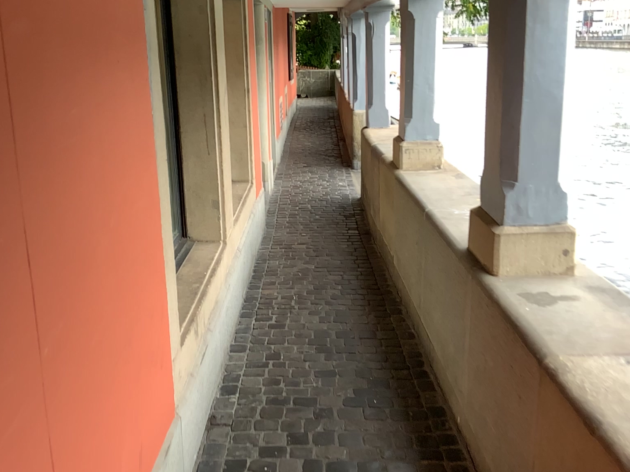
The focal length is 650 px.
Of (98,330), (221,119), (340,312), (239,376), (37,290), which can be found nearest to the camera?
(37,290)

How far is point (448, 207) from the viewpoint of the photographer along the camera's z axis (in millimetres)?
3134

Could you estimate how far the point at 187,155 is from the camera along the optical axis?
10.4 feet

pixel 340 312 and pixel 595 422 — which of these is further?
pixel 340 312

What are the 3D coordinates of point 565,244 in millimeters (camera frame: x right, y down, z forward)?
(888, 30, 2363)

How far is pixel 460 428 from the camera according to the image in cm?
261

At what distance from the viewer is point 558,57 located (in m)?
2.17

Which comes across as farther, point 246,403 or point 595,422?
point 246,403

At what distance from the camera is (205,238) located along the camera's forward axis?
328 cm

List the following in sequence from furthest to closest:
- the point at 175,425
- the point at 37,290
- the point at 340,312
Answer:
the point at 340,312 > the point at 175,425 > the point at 37,290

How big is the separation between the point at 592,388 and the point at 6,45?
145 cm

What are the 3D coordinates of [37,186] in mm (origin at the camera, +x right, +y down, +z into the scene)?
(-485, -86, 1114)

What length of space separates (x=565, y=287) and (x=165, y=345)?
51.9 inches

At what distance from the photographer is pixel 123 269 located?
64.1 inches

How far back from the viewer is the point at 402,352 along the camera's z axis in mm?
3305

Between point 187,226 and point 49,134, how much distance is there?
1.84 meters

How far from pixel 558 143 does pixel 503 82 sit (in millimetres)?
278

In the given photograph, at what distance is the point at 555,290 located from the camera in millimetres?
2174

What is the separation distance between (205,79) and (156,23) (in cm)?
38

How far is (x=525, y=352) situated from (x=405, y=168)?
245 centimetres

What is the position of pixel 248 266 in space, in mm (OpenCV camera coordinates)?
(-468, 213, 4602)

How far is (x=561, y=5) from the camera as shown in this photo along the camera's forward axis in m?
2.11
